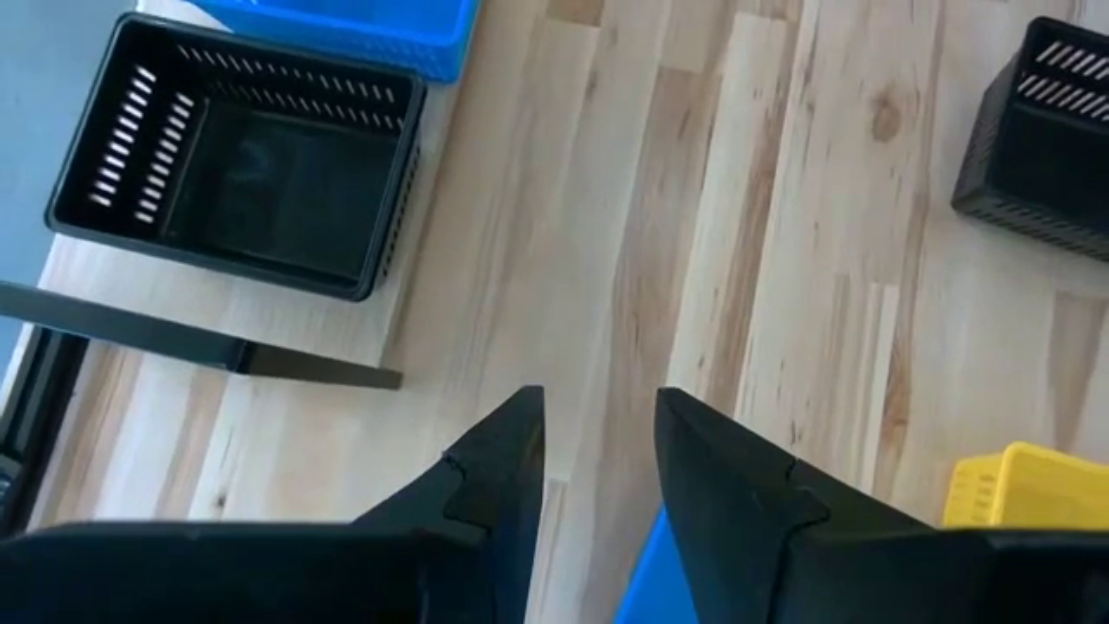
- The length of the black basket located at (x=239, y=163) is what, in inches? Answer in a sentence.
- End to end, the black basket located at (x=239, y=163) spans about 6.4 in.
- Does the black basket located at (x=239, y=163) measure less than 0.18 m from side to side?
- yes
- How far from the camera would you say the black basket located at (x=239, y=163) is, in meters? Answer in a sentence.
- The estimated depth of the black basket located at (x=239, y=163) from the camera is 0.341 m.
